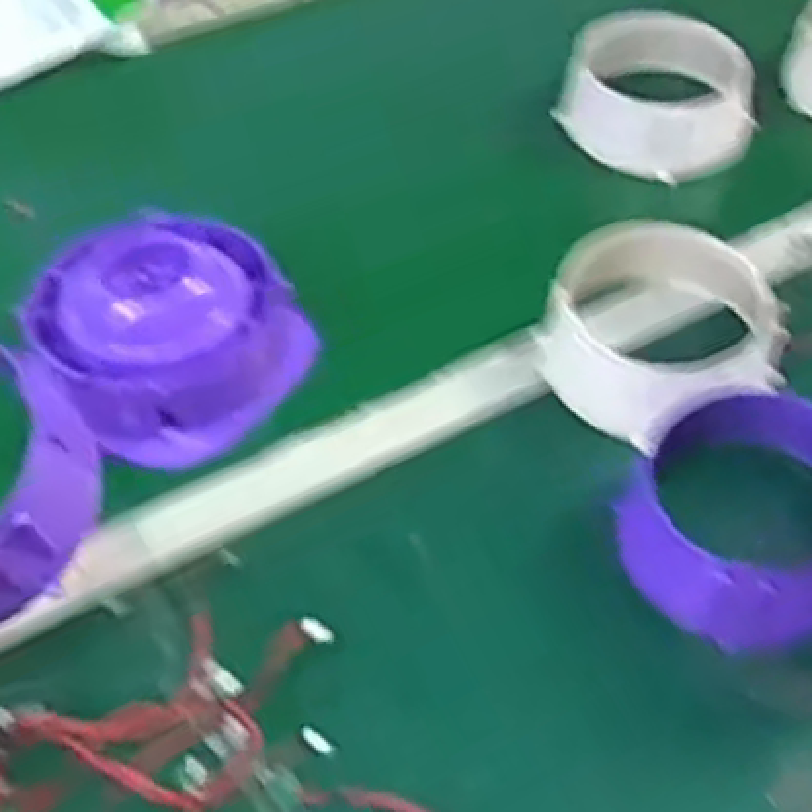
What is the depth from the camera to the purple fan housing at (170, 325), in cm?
68.2
